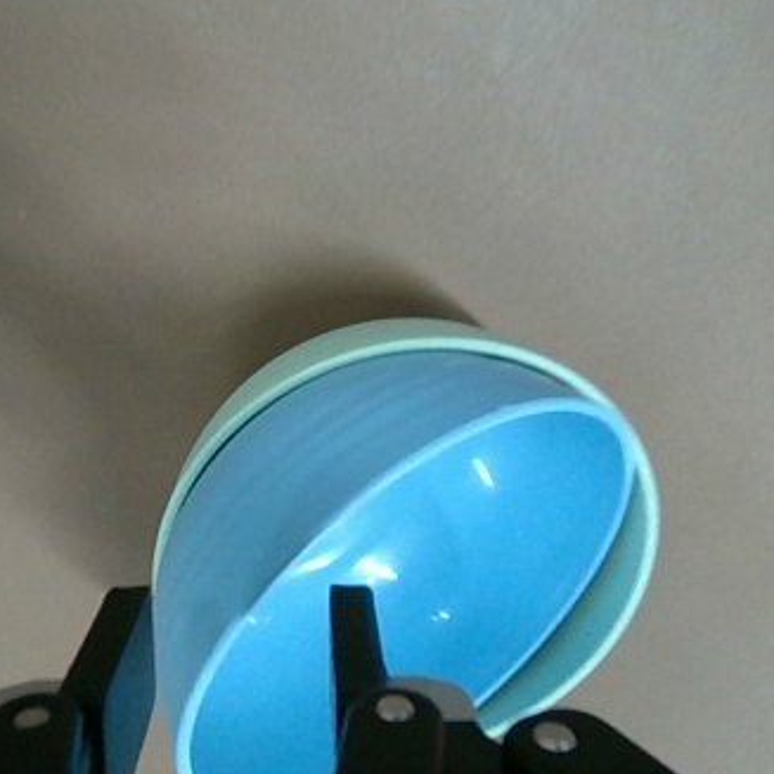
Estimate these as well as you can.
Which way should the end effector shift to line up with the blue bowl located at (441, 481), left or right? Answer in a sentence.
Relative to my fingers, the blue bowl located at (441, 481) is on my right.

Distance the end effector must still advance to draw level with the blue bowl located at (441, 481)? Answer in a sentence.
The along-axis distance from the fingertips to the blue bowl located at (441, 481) works out to 11.0 centimeters.

